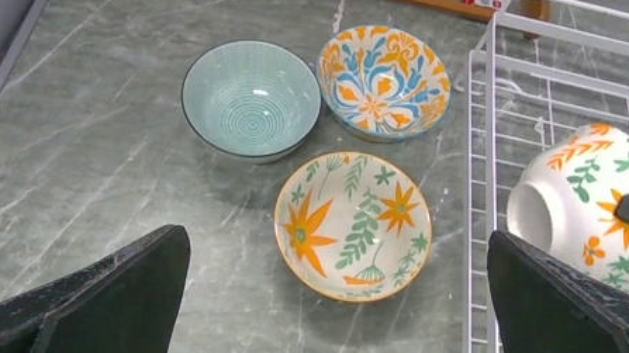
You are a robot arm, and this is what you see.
Comparing the teal bowl located at (249, 92) with the floral bowl located at (384, 80), the object farther away from the gripper's fingertips is the floral bowl.
Moving the cream flowered bowl located at (352, 228) over to the teal bowl located at (249, 92) requires a horizontal shift in the frame to the left.
Looking at the image, the floral bowl located at (384, 80) is positioned relative to the cream flowered bowl located at (352, 228) in this vertical direction: up.
